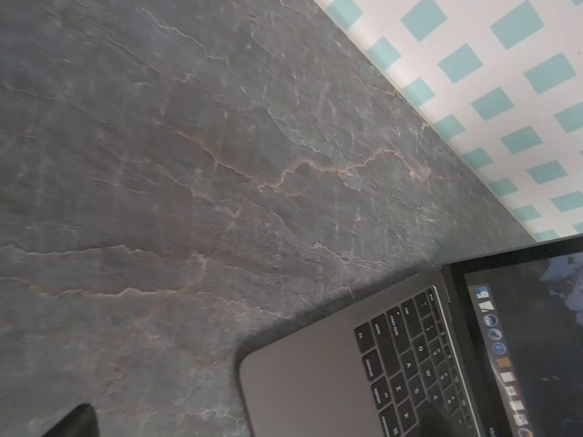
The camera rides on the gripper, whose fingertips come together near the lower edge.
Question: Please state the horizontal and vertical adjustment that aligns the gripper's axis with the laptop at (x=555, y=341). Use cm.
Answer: 23.4 cm to the right and 9.2 cm down.

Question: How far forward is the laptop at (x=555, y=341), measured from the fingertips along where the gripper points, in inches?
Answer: 5.1 in.

